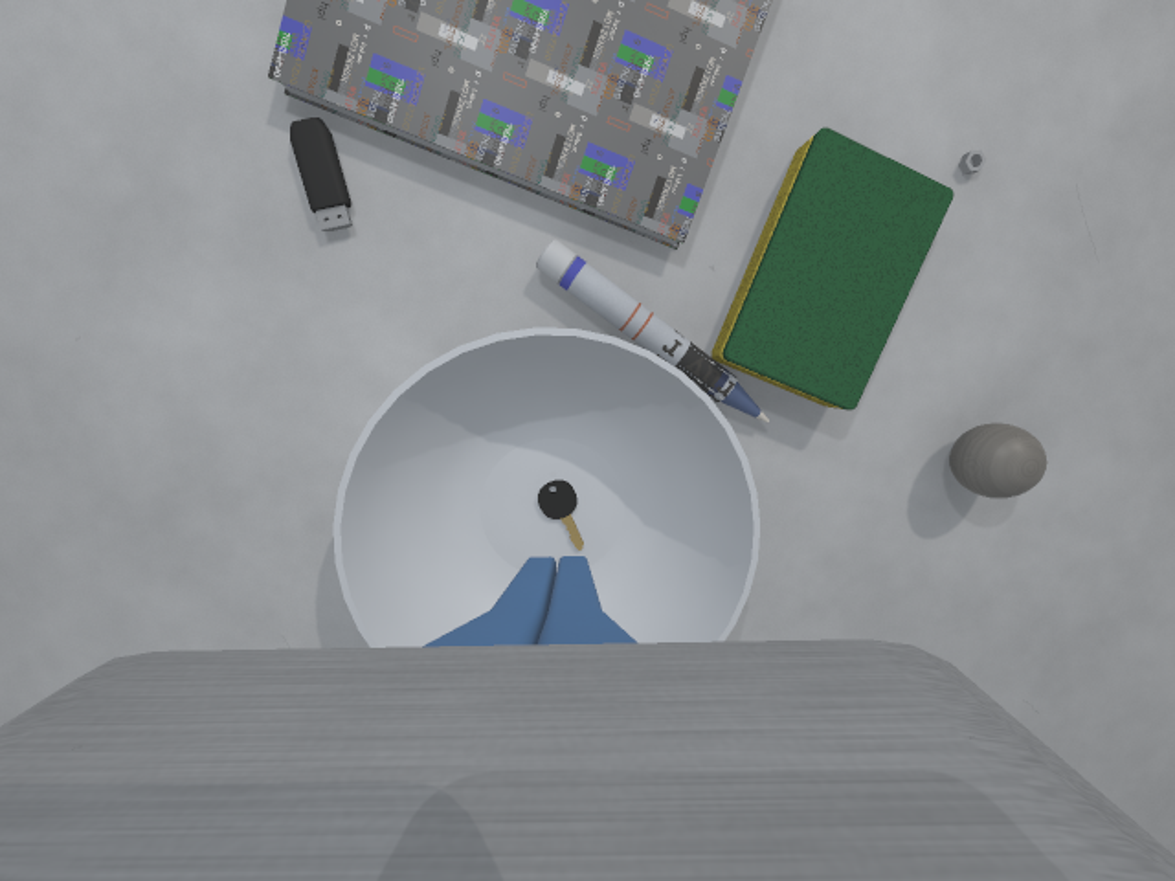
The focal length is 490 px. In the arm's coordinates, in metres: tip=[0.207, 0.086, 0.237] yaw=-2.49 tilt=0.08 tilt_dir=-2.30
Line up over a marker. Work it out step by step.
Marker: at (643, 325)
Going straight down, the gripper lands at: (555, 459)
Offset right in the image ≈ 0.045 m
Offset up in the image ≈ 0.067 m
Image right, in the arm's axes = (cos(yaw), sin(yaw)) = (cos(-2.49), sin(-2.49)) = (-0.795, -0.606)
Image up, in the arm's axes = (-sin(yaw), cos(yaw)) = (0.606, -0.795)
Move = offset right * image right + offset up * image up = 0.045 * (-0.795, -0.606) + 0.067 * (0.606, -0.795) = (0.005, -0.081) m
Target = tip + move = (0.207, 0.086) + (0.005, -0.081) = (0.212, 0.005) m
Distance to move = sqrt(0.005^2 + (-0.081)^2) = 0.081 m
Lined up before the move (within 0.02 m)? 0.081 >= 0.02, so no
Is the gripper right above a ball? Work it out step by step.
Ball: at (997, 461)
Going straight down, the gripper lands at: (555, 459)
Offset right in the image ≈ 0.220 m
Offset up in the image ≈ -0.003 m
Image right, in the arm's axes = (cos(yaw), sin(yaw)) = (cos(-2.49), sin(-2.49)) = (-0.795, -0.606)
Image up, in the arm's axes = (-sin(yaw), cos(yaw)) = (0.606, -0.795)
Move = offset right * image right + offset up * image up = 0.220 * (-0.795, -0.606) + (-0.003) * (0.606, -0.795) = (-0.177, -0.131) m
Target = tip + move = (0.207, 0.086) + (-0.177, -0.131) = (0.030, -0.045) m
Distance to move = sqrt((-0.177)^2 + (-0.131)^2) = 0.220 m
Lined up (within 0.02 m)? 0.220 >= 0.02, so no
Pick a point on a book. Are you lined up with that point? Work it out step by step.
Book: at (538, 90)
Going straight down, the gripper lands at: (555, 459)
Offset right in the image ≈ -0.001 m
Offset up in the image ≈ 0.173 m
Image right, in the arm's axes = (cos(yaw), sin(yaw)) = (cos(-2.49), sin(-2.49)) = (-0.795, -0.606)
Image up, in the arm's axes = (-sin(yaw), cos(yaw)) = (0.606, -0.795)
Move = offset right * image right + offset up * image up = -0.001 * (-0.795, -0.606) + 0.173 * (0.606, -0.795) = (0.106, -0.137) m
Target = tip + move = (0.207, 0.086) + (0.106, -0.137) = (0.313, -0.051) m
Distance to move = sqrt(0.106^2 + (-0.137)^2) = 0.173 m
Lined up (within 0.02 m)? 0.173 >= 0.02, so no
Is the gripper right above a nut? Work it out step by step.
Nut: at (975, 166)
Going straight down, the gripper lands at: (555, 459)
Offset right in the image ≈ 0.222 m
Offset up in the image ≈ 0.146 m
Image right, in the arm's axes = (cos(yaw), sin(yaw)) = (cos(-2.49), sin(-2.49)) = (-0.795, -0.606)
Image up, in the arm's axes = (-sin(yaw), cos(yaw)) = (0.606, -0.795)
Move = offset right * image right + offset up * image up = 0.222 * (-0.795, -0.606) + 0.146 * (0.606, -0.795) = (-0.088, -0.251) m
Target = tip + move = (0.207, 0.086) + (-0.088, -0.251) = (0.119, -0.165) m
Distance to move = sqrt((-0.088)^2 + (-0.251)^2) = 0.266 m
Lined up (within 0.02 m)? 0.266 >= 0.02, so no
